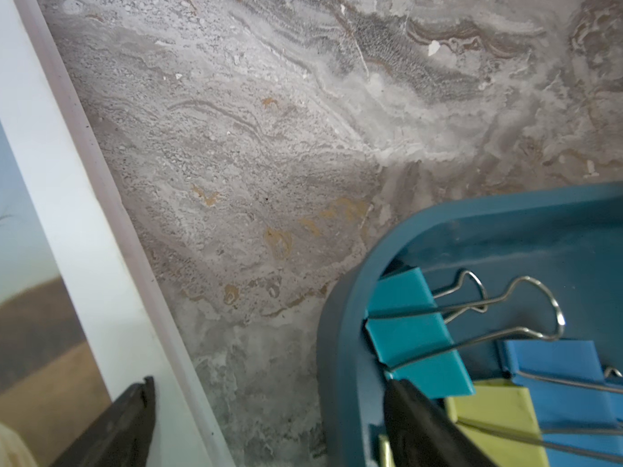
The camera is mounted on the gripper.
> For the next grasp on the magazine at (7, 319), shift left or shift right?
Left, I think.
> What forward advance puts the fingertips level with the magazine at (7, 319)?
0.6 centimeters forward.
